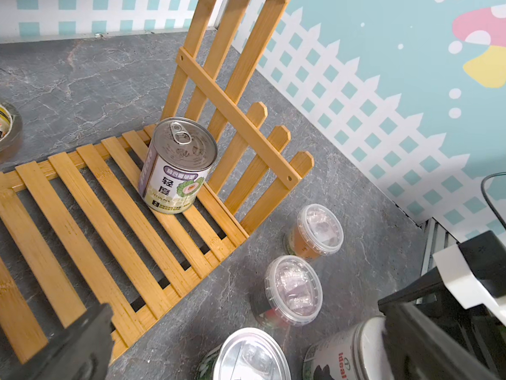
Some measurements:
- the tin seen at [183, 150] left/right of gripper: left
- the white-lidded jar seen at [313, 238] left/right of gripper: right
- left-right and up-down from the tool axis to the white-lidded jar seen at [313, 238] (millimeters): right 90 and down 163
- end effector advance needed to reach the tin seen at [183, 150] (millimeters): 223
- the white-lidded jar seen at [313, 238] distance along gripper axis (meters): 0.229
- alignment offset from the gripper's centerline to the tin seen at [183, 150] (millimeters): left 68 and down 41
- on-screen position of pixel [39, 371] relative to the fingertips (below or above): below
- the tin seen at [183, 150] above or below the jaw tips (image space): above
